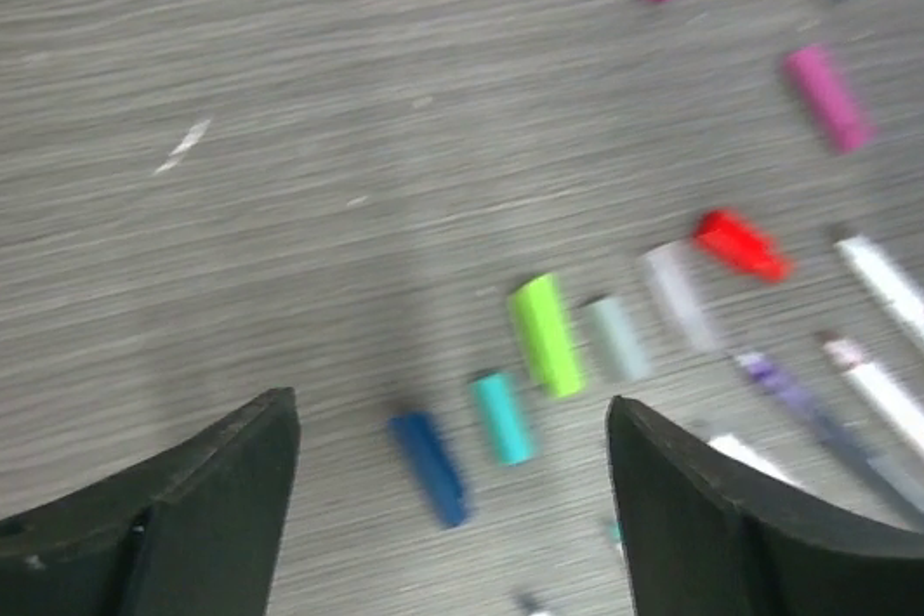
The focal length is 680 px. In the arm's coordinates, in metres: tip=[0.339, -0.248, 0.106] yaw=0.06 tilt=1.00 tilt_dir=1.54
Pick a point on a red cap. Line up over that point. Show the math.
Red cap: at (728, 236)
Where the gripper would land: (418, 406)
Gap right in the picture: about 0.107 m
Gap up in the picture: about 0.061 m
Picture right, in the arm's axes = (cos(yaw), sin(yaw)) = (cos(0.06), sin(0.06)) = (0.998, 0.060)
Picture up, in the arm's axes = (-sin(yaw), cos(yaw)) = (-0.060, 0.998)
Move = gap right * picture right + gap up * picture up = 0.107 * (0.998, 0.060) + 0.061 * (-0.060, 0.998) = (0.103, 0.067) m
Goal = tip + move = (0.339, -0.248) + (0.103, 0.067) = (0.442, -0.181) m
Length of the move = sqrt(0.103^2 + 0.067^2) = 0.123 m
Lined up before the move (within 0.02 m)? 0.123 >= 0.02, so no
